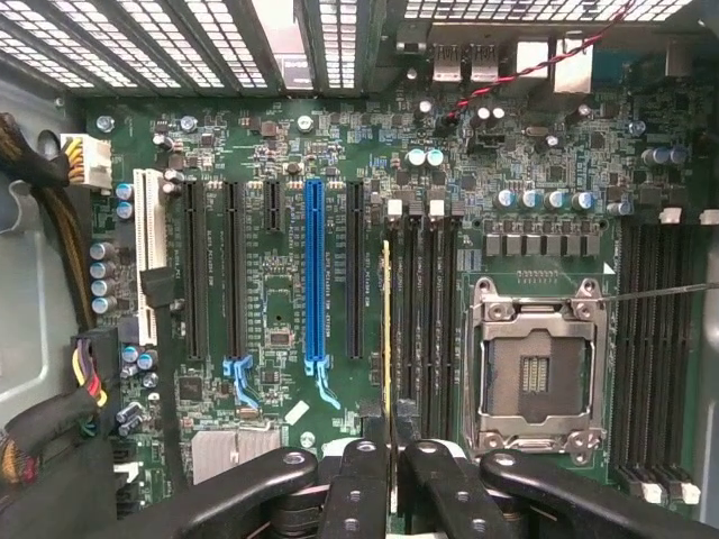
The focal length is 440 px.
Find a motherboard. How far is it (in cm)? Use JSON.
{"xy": [367, 252], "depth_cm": 22.6}
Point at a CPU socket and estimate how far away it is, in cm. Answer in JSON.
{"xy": [535, 350], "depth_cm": 23.0}
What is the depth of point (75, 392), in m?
0.17
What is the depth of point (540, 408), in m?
0.23
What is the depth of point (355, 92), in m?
0.22
